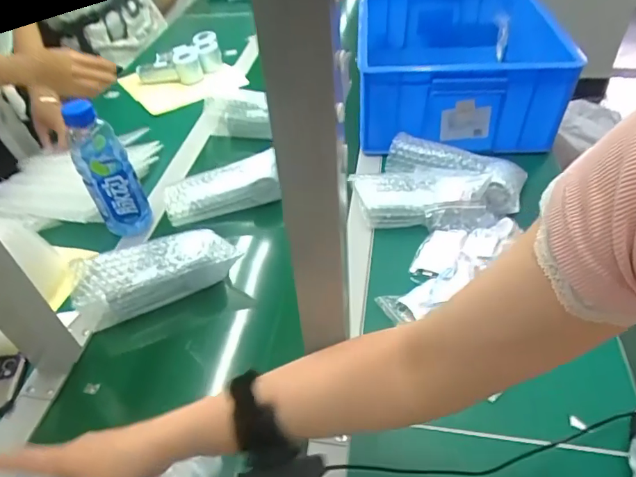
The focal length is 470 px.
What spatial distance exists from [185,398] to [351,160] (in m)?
0.513

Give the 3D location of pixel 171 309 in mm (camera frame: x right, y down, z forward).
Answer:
(-204, 99, 645)

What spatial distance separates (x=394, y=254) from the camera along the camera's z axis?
28.29 inches

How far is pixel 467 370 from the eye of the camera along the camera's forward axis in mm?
291

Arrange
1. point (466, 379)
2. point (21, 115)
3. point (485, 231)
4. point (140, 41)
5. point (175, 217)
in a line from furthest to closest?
point (140, 41) → point (21, 115) → point (175, 217) → point (485, 231) → point (466, 379)

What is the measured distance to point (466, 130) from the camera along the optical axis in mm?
813

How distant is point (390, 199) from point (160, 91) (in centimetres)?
68.1

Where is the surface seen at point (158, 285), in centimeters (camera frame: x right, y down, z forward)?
(-20.4, 6.0, 59.4)

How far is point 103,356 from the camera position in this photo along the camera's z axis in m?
0.614

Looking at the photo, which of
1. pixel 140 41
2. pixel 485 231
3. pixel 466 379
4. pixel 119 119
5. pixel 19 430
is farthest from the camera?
pixel 140 41

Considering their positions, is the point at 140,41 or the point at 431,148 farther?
the point at 140,41

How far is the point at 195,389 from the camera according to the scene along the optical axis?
67.7 centimetres

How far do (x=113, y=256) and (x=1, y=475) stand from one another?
0.909 ft

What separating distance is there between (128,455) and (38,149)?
0.795 meters

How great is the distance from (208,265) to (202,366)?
169 mm

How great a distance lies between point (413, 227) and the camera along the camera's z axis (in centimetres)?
69.2

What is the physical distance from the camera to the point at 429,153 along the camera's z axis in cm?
71.9

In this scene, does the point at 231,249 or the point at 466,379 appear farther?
the point at 231,249

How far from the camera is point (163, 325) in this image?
0.645 m

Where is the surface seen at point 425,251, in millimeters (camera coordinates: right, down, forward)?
(150, 18, 648)

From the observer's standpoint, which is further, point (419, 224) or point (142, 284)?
point (419, 224)

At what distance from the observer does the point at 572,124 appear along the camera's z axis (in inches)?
39.95

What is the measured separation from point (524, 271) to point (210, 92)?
951 millimetres
